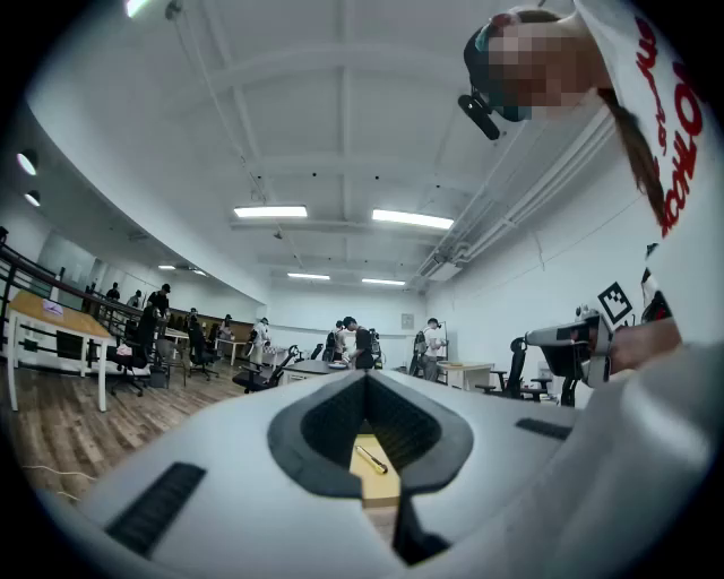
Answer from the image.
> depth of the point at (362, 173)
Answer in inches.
94.8 in
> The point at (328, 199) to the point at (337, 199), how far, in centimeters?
17.0 cm
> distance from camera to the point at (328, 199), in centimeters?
290.6 cm
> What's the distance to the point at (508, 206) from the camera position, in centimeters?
222.2 cm
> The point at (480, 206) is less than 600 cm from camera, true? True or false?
true
